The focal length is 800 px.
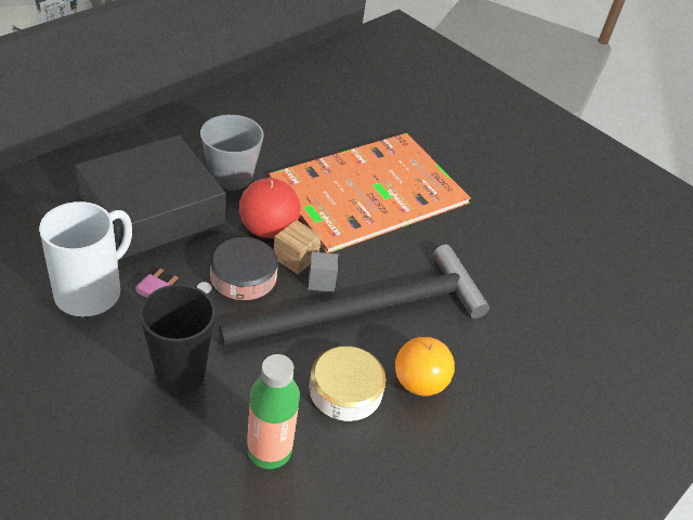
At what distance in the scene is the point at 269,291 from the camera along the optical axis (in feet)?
3.323

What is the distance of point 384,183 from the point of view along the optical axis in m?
1.178

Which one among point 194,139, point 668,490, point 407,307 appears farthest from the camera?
point 194,139

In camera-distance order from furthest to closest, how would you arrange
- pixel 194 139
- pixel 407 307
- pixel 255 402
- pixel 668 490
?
pixel 194 139, pixel 407 307, pixel 668 490, pixel 255 402

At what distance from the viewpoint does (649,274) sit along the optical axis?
1127 mm

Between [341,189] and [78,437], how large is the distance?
50.7cm

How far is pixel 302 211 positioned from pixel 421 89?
39.7 cm

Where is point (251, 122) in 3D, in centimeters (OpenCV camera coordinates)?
(-13.4, -19.4, 113.3)

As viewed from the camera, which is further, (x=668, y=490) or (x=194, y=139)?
(x=194, y=139)

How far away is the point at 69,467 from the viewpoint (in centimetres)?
82.1

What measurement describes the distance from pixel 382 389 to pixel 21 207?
0.547 m

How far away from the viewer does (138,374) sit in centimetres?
90.9

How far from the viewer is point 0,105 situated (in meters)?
1.161

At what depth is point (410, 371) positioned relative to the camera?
89.9 cm

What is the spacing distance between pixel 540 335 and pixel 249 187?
1.385 ft

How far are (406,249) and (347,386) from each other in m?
0.274

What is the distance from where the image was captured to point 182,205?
102.8cm

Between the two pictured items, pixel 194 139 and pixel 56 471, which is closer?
pixel 56 471

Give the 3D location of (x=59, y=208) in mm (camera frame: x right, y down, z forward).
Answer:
(-329, -59, 918)

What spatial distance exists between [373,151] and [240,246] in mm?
311

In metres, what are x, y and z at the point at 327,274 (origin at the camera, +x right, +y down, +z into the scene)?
(-0.024, 0.018, 1.008)

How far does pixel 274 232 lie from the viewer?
1.048 meters

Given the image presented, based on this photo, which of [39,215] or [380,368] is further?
[39,215]
